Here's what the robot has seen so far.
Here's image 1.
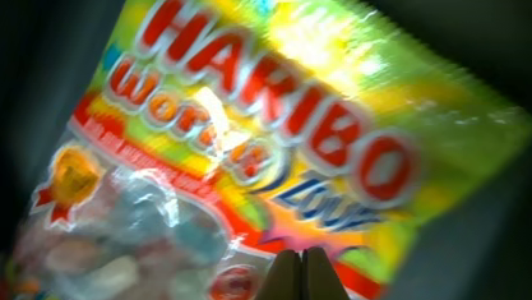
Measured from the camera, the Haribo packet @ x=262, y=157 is 14 cm away.
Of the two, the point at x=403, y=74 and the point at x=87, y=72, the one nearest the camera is the point at x=403, y=74.
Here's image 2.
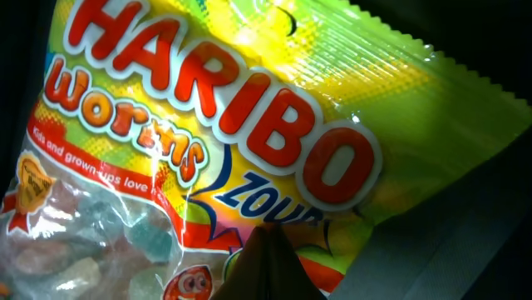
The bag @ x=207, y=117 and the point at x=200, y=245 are 4 cm apart.
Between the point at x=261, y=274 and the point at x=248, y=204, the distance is 3 cm.
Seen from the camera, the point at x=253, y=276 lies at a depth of 6 cm.
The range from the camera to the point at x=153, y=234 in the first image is 15 cm.
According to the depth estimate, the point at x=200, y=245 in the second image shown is 9 cm from the camera.
